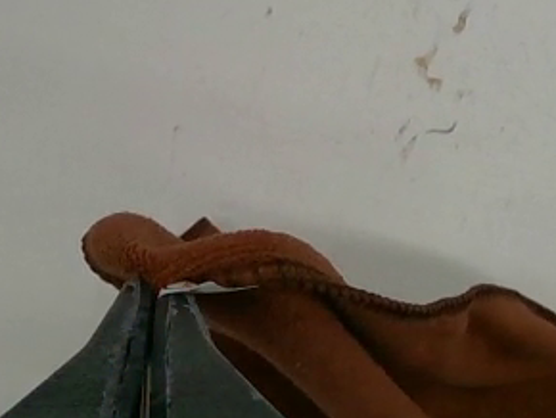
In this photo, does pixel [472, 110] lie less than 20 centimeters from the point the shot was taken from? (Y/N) N.
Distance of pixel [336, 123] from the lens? 40.7 centimeters.
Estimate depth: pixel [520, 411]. 34.1 centimeters.
